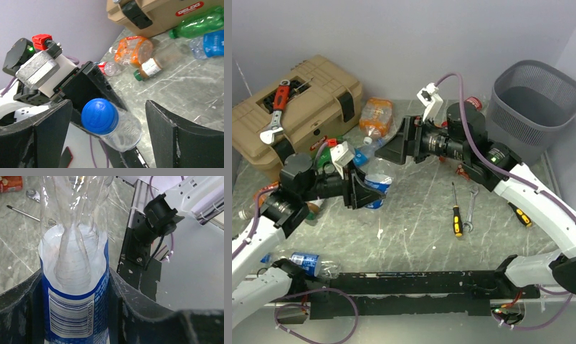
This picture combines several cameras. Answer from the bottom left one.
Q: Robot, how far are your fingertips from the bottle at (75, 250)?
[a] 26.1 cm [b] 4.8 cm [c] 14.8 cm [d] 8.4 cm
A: b
